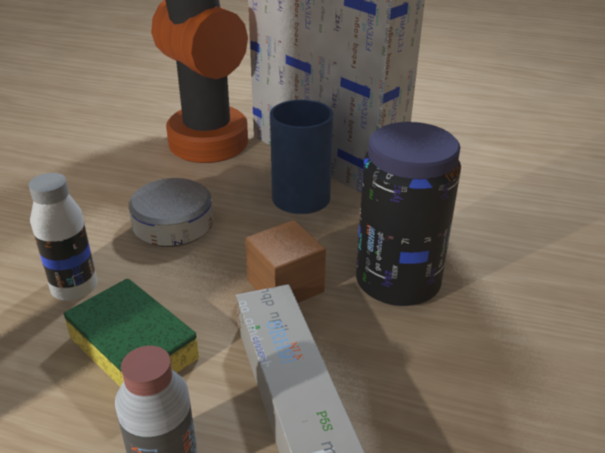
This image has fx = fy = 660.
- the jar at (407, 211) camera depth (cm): 53.7
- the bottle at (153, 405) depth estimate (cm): 41.0
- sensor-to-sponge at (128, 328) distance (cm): 53.7
